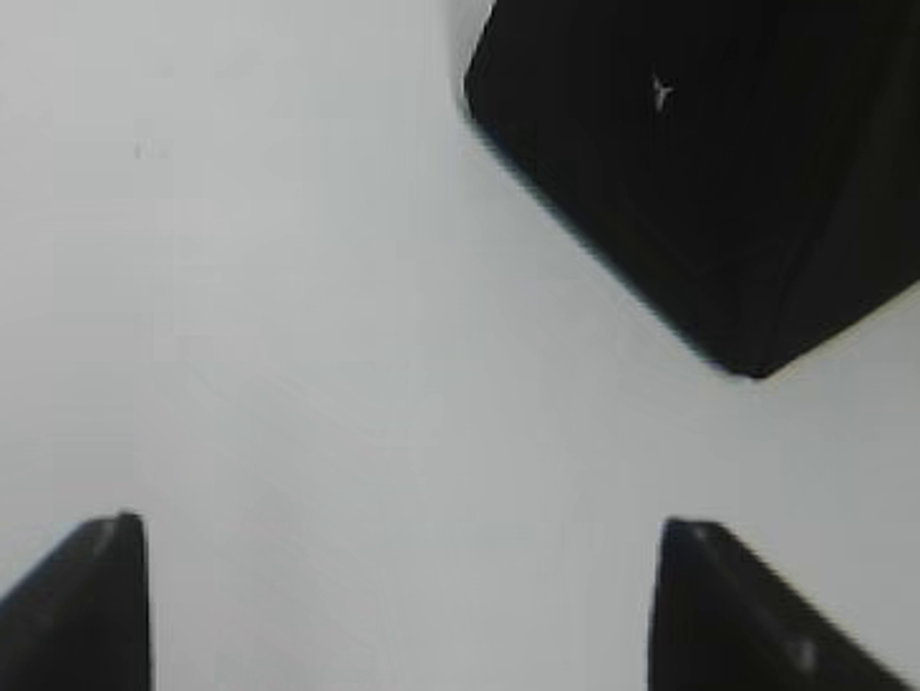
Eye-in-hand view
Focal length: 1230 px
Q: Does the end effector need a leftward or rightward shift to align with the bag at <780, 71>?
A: To grasp the bag at <780, 71>, the jaws have to slide right.
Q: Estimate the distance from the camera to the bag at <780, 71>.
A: In camera coordinates, the bag at <780, 71> has a depth of 34.0 centimetres.
